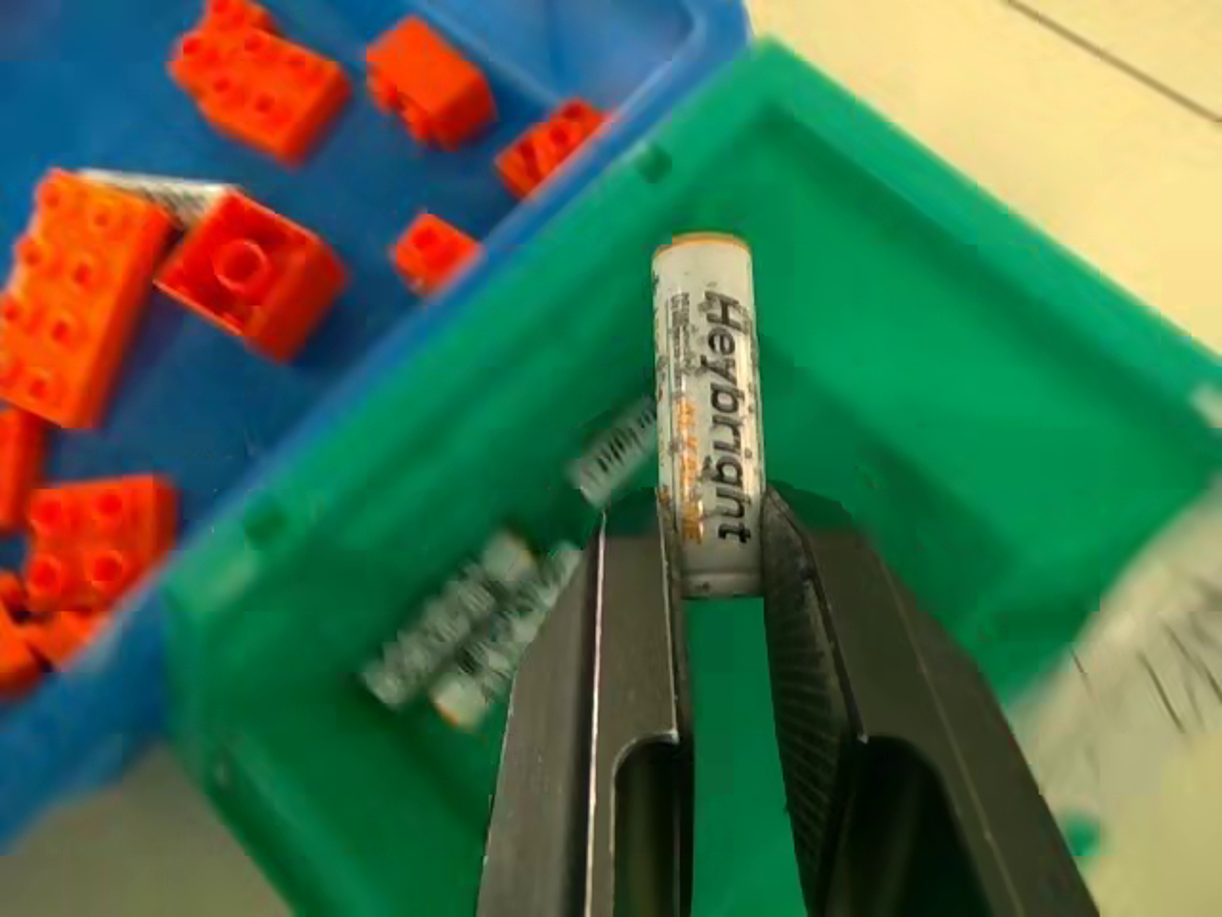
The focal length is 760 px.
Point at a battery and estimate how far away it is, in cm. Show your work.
Location: (709, 411)
Endpoints: (703, 235), (715, 596)
Apparent size = √((715 - 703)² + (596 - 235)²) = 361 px
Real size ≈ 5.1 cm
Distance = focal length · real size / apparent size = 760 · 5.1 / 361 = 10.7 cm
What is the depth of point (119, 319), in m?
0.195
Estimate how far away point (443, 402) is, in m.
0.124
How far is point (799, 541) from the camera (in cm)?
7.7
